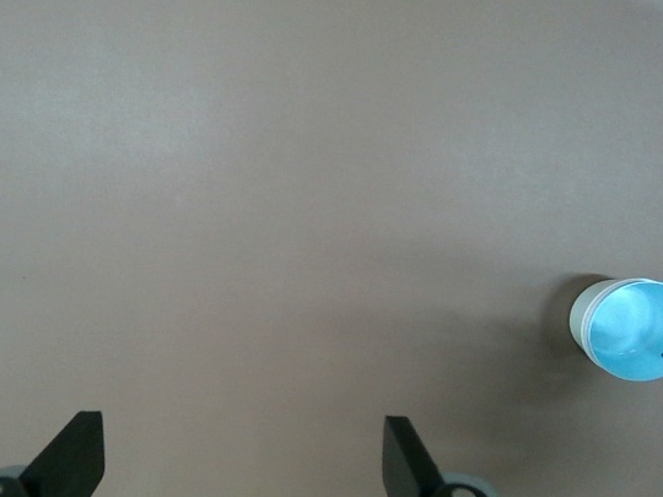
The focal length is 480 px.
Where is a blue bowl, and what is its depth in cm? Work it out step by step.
Location: (624, 329)
Endpoints: (615, 280), (615, 376)
Span in pixels = 376 - 280 = 96 px
Physical span: about 11.8 cm
Depth = focal length * physical span / span in pixels = 480 * 11.8 / 96 = 59.0 cm
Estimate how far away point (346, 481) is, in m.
0.65
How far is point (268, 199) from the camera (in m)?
0.59
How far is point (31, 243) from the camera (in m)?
0.60
